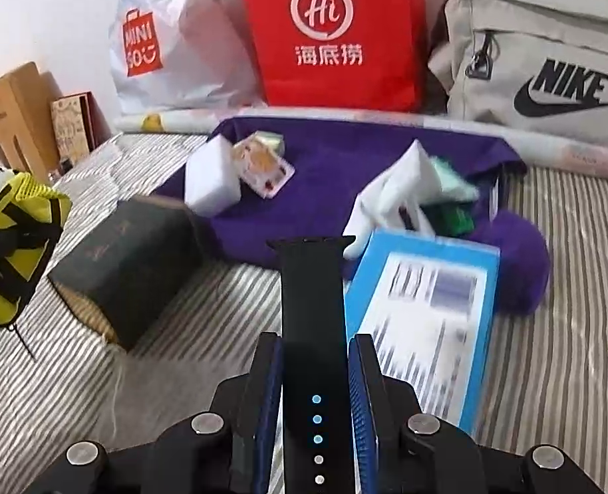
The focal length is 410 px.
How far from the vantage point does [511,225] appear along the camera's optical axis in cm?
28.3

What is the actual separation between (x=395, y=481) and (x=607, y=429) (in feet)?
0.752

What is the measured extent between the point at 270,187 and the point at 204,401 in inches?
9.33

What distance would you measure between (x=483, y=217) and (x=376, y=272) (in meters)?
0.153

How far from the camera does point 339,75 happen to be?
0.516 m

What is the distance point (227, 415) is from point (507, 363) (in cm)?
22.9

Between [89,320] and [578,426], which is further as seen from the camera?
[89,320]

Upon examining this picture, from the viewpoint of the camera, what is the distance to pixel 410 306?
0.223 m

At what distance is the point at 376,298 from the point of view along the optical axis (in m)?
0.233

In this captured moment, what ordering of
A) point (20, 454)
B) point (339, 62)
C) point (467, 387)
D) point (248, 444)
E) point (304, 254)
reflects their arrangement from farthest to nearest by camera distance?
point (339, 62) → point (20, 454) → point (467, 387) → point (304, 254) → point (248, 444)

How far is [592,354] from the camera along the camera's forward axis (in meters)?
0.236

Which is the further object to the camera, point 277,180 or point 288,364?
point 277,180

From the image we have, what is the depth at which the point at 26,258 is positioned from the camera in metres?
0.223

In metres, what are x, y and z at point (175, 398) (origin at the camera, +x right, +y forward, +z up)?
(-0.091, 0.266, -0.107)

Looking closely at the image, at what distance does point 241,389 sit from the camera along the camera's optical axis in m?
0.095

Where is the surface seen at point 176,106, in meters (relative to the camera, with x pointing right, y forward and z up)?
(-0.195, 0.579, 0.213)

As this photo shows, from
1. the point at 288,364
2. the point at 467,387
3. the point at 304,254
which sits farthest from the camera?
the point at 467,387

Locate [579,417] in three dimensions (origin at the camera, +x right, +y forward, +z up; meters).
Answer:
(0.177, 0.204, -0.112)

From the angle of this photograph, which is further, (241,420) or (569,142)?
(569,142)

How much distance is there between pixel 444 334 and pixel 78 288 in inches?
9.91

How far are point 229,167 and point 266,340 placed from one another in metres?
0.301

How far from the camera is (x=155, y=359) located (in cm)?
29.3

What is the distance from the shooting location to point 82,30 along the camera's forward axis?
746 mm
